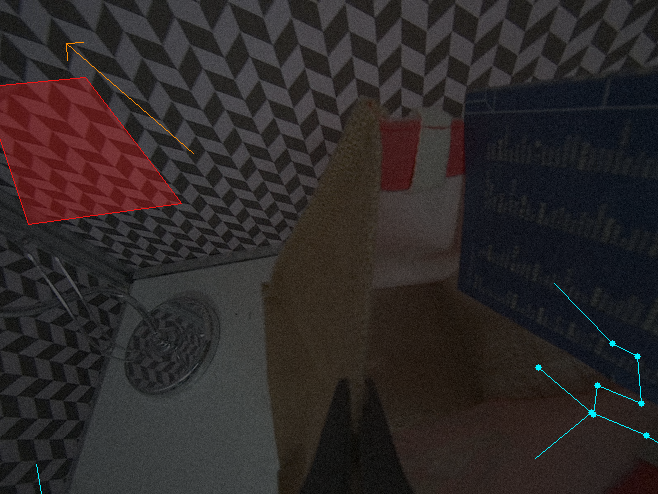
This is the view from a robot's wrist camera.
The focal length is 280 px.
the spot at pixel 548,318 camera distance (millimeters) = 157
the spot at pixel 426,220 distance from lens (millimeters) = 176
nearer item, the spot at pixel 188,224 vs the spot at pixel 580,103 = spot at pixel 580,103
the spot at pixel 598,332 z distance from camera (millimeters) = 135
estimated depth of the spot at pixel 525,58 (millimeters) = 309
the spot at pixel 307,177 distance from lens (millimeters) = 411
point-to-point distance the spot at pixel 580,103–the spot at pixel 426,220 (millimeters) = 84
